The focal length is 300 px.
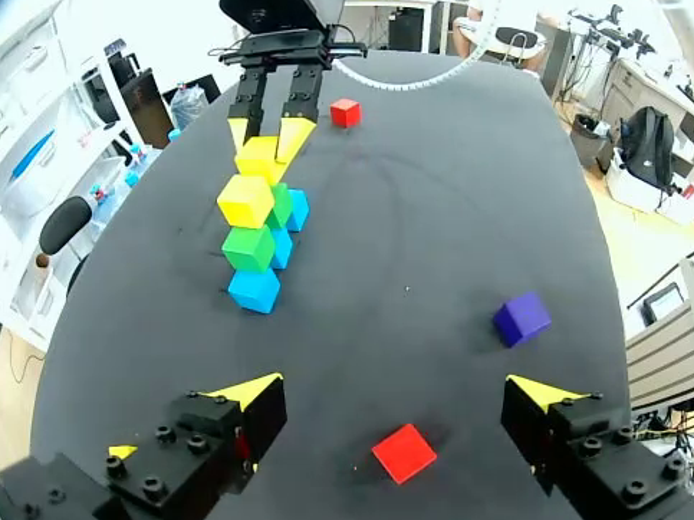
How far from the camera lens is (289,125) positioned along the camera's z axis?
0.711 feet

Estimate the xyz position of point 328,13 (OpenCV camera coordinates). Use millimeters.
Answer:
(-25, -203, 189)

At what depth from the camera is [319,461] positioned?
182 millimetres

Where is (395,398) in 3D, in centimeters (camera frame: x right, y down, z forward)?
(3.3, 10.2, 20.3)

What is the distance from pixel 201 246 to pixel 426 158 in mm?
283

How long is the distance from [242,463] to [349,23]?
339.2 cm

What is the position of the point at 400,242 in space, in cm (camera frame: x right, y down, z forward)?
(5.0, -1.7, 28.2)

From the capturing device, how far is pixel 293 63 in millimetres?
221

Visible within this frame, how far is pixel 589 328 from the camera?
0.204 m

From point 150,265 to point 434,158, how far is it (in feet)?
1.211

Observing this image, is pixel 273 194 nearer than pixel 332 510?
No

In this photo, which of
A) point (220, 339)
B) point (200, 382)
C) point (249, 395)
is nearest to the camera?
point (249, 395)

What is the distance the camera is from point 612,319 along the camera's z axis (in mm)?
203

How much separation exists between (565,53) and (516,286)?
2.713 metres

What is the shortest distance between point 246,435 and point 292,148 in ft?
0.674

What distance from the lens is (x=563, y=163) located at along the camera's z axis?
334mm

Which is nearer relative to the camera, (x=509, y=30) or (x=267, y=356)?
(x=267, y=356)

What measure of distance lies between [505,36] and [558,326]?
203.4 cm

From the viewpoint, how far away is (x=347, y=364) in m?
0.223

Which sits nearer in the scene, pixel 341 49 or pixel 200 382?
pixel 341 49

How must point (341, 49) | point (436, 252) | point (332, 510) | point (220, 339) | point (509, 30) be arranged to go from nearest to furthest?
point (332, 510) → point (341, 49) → point (220, 339) → point (436, 252) → point (509, 30)

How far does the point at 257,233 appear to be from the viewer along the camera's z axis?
229 millimetres

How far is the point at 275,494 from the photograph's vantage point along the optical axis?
16.9 cm
